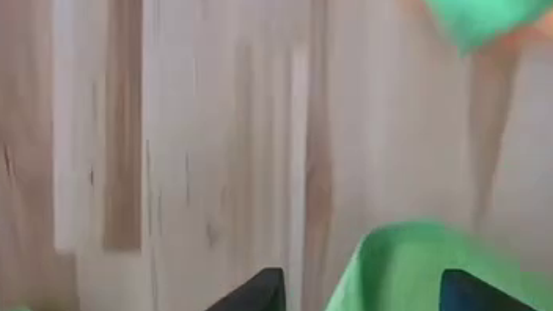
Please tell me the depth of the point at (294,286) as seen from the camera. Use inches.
11.2 inches
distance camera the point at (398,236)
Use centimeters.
22.8 centimeters
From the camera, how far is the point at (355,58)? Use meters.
0.288 meters
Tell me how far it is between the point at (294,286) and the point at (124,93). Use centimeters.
13.9 centimeters
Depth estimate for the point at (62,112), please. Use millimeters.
277 millimeters
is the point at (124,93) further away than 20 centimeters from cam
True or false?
true
